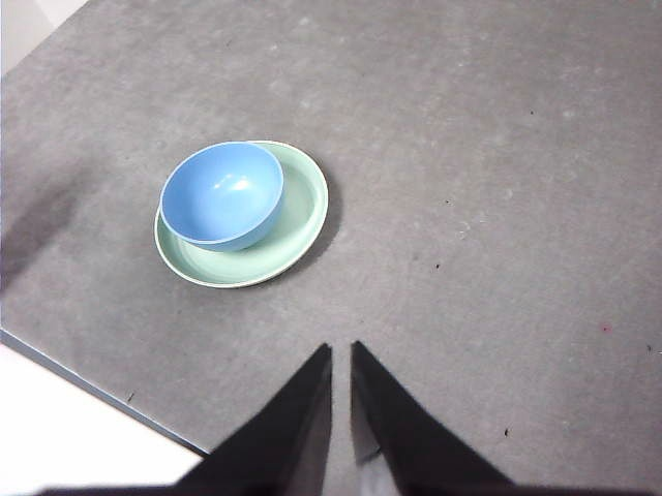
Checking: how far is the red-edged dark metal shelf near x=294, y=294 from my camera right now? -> I can't answer that: there isn't a red-edged dark metal shelf in the photo.
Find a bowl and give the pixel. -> x=222, y=194
